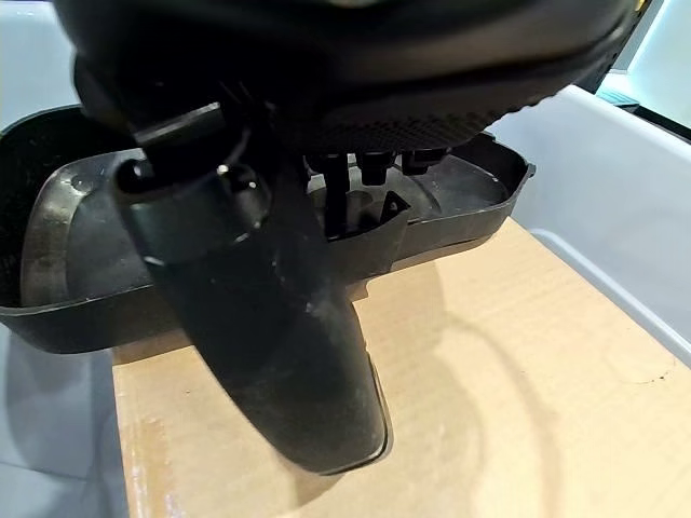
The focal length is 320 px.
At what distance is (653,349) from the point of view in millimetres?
189

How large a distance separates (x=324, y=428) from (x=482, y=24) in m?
0.090

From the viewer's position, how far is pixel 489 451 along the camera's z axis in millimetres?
145

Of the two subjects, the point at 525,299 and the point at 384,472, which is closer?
the point at 384,472

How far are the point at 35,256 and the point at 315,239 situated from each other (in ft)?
0.580

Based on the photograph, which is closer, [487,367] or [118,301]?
[118,301]

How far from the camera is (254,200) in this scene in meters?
0.058

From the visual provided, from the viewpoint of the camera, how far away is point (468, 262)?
0.225m

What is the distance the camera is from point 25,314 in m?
0.115

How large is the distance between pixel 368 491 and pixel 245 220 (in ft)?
0.411

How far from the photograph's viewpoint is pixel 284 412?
3.18 inches

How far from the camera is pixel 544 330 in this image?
193 mm

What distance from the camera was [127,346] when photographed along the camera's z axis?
0.160 m

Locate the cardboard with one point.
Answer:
(454, 422)

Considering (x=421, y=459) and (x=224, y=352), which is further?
(x=421, y=459)

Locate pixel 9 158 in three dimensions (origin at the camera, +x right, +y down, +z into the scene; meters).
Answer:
(-0.179, -0.058, 0.169)

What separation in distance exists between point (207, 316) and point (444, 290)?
168mm

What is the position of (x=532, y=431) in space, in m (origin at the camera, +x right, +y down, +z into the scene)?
(0.088, 0.077, 0.153)
